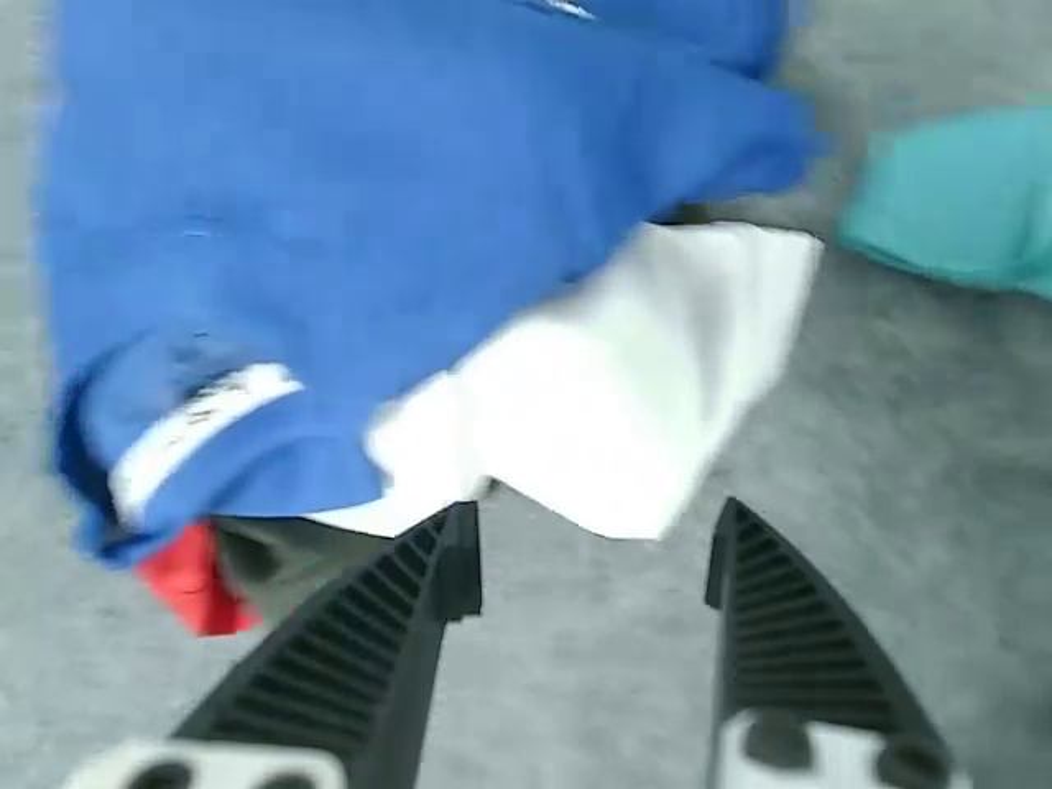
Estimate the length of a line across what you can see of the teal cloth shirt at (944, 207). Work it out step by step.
Real size ≈ 6.0 cm
Edge pixels: (944, 117), (944, 280)
Size in the image = 280 − 117 = 163 px
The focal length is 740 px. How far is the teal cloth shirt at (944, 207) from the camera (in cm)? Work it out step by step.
Distance = focal length × real size / size in the image = 740 × 6.0 / 163 = 27.2 cm
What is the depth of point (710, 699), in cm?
27.6
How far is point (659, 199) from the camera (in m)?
0.184
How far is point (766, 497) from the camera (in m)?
0.276
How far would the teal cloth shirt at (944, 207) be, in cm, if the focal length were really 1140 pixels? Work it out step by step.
Distance = focal length × real size / size in the image = 1140 × 6.0 / 163 = 42.0 cm
